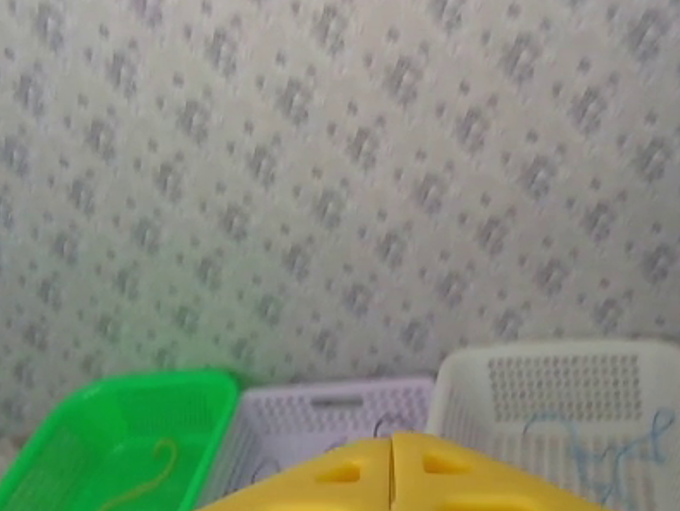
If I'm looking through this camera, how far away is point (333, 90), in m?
0.679 m

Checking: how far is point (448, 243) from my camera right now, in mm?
757 mm

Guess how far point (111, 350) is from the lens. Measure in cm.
94.7 cm

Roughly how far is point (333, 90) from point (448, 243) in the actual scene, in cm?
21.6 cm

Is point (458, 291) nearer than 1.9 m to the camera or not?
yes

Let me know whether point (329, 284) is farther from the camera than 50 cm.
yes

